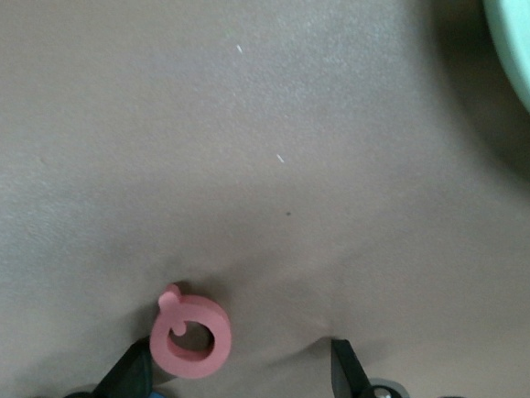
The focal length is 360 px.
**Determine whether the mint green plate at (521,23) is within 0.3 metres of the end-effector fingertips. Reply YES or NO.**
YES

